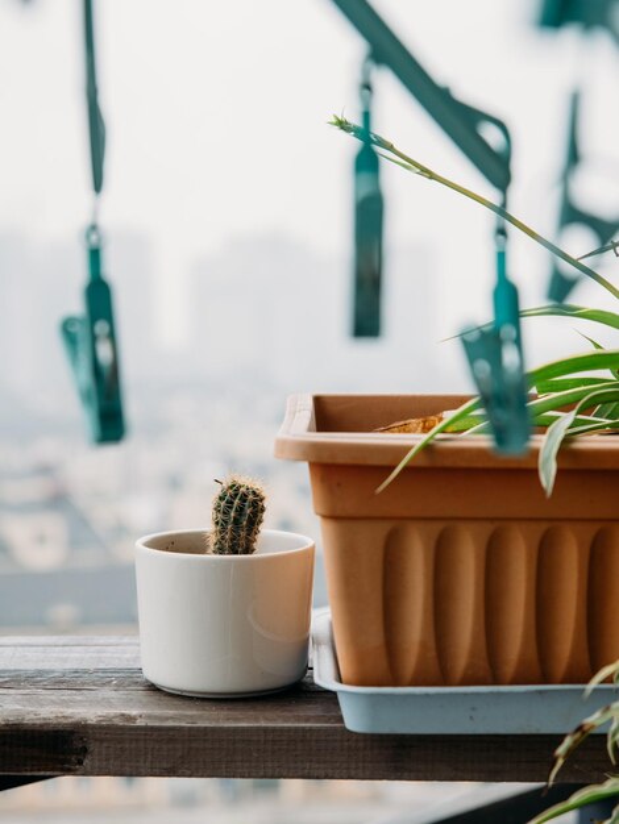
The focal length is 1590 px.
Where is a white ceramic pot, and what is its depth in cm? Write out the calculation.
Position in the image: (224, 614)
Edges: (138, 614), (310, 612)
Span in pixels = √((310 - 138)² + (614 - 612)²) = 172 px
Physical span ≈ 8.4 cm
Distance from the camera = focal length × physical span / span in pixels = 1590 × 8.4 / 172 = 77.7 cm
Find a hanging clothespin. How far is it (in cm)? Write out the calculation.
Position in the image: (502, 358)
Edges: (505, 453), (507, 134)
Span in pixels = √((507 - 505)² + (453 - 134)²) = 319 px
Physical span ≈ 10.5 cm
Distance from the camera = focal length × physical span / span in pixels = 1590 × 10.5 / 319 = 52.3 cm
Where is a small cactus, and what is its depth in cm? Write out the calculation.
Position in the image: (237, 516)
Edges: (229, 554), (245, 478)
Span in pixels = √((245 - 229)² + (554 - 478)²) = 78 px
Physical span ≈ 3.9 cm
Distance from the camera = focal length × physical span / span in pixels = 1590 × 3.9 / 78 = 79.5 cm
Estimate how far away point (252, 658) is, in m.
0.778
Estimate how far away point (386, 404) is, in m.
0.906
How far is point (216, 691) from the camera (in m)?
0.776
